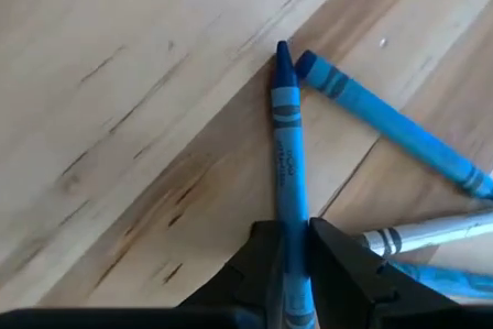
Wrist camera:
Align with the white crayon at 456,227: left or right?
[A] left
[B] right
[B] right
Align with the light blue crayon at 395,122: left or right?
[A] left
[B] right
[B] right
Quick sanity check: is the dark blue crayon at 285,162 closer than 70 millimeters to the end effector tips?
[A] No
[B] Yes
[B] Yes
